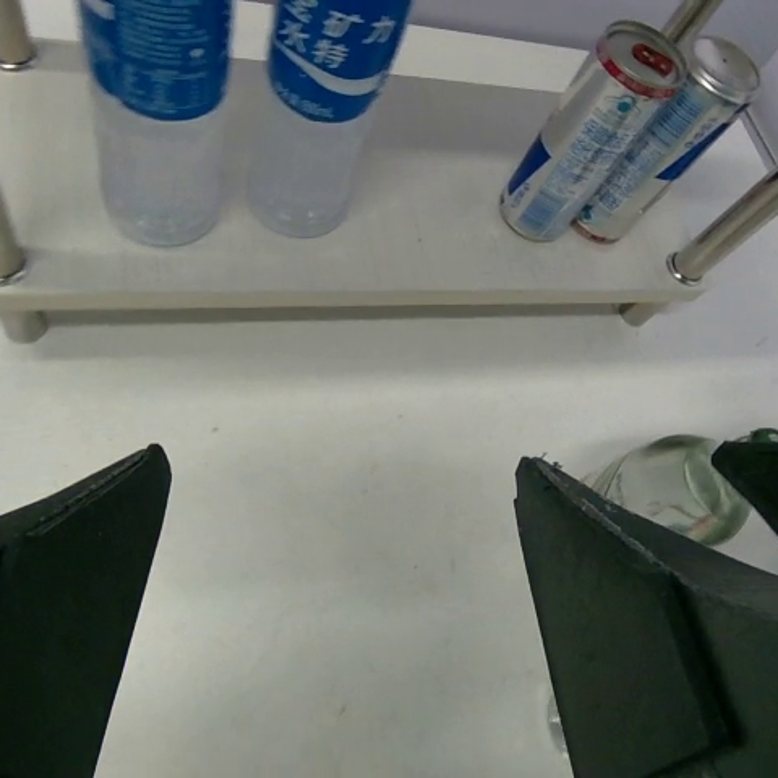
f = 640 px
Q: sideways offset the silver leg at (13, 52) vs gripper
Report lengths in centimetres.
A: left 21.5
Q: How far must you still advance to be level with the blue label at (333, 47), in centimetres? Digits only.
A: 21.1
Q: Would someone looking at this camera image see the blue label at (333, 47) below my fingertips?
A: no
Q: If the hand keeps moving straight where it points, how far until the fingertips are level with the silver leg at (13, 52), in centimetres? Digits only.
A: 32.4
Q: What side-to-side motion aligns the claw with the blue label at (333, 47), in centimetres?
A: left 1.1
